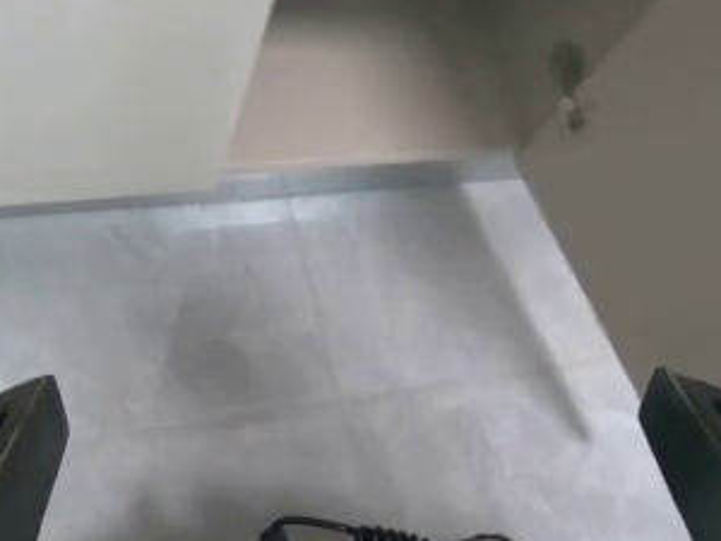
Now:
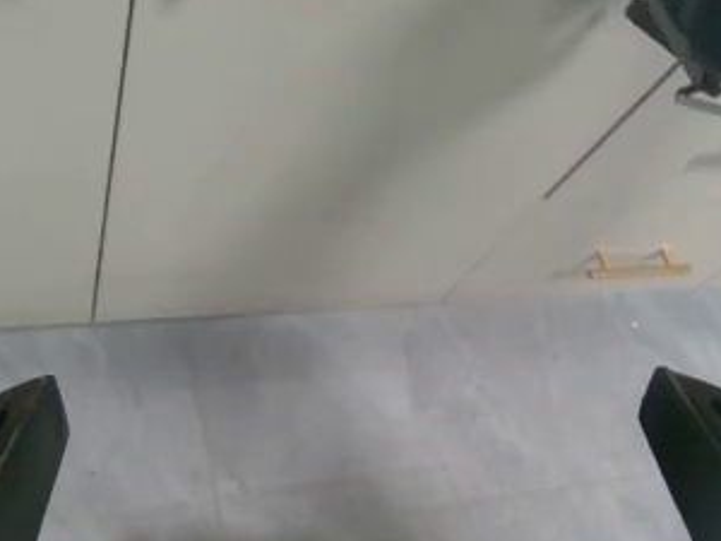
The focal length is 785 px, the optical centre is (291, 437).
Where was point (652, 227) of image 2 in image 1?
out of view
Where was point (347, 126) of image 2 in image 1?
out of view
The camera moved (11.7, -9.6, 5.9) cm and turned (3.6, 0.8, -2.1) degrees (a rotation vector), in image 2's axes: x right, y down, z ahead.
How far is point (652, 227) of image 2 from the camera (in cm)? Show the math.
In image 1: out of view, so can't triangulate
Depth by eye ≈ 84.3 cm
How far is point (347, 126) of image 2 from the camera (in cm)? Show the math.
In image 1: out of view, so can't triangulate
Depth by eye ≈ 55.7 cm
